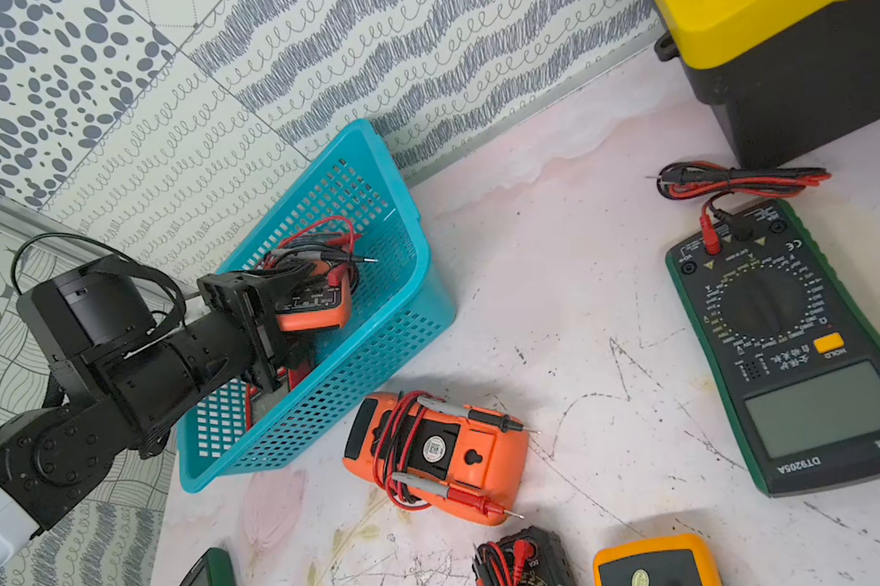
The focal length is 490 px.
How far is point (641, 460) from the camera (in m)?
0.347
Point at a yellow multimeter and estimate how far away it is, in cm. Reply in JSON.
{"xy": [635, 570], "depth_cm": 29.7}
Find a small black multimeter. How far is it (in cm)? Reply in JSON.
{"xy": [835, 420], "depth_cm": 26.9}
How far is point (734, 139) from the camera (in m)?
0.338
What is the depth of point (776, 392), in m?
0.290
